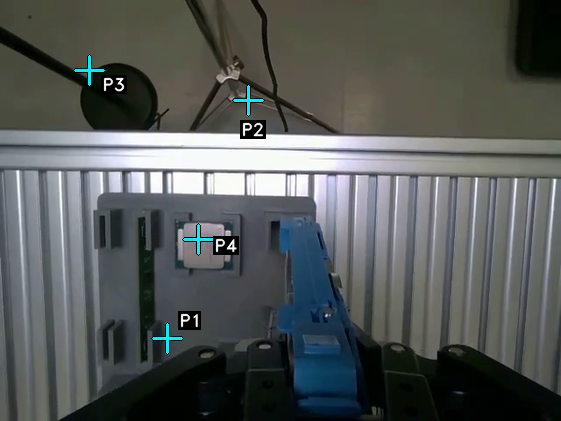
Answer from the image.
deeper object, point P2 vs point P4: Point P2
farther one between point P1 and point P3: Point P3
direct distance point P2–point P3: 0.526 m
